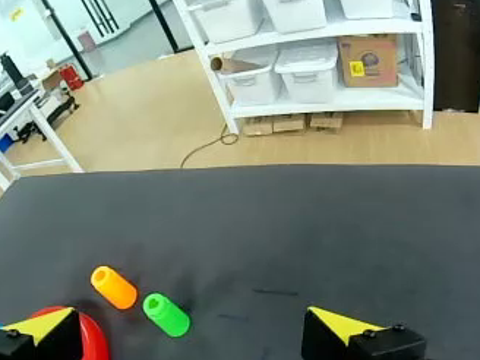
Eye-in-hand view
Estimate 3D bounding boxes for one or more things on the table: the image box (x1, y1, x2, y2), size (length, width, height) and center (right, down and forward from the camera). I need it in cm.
green plastic cup: [142, 293, 190, 337]; [2.6, 2.6, 5.0]; [-6.7, 13.2, 26.9] cm
orange plastic cup: [91, 266, 138, 310]; [3.2, 2.8, 5.1]; [-13.6, 12.3, 30.9] cm

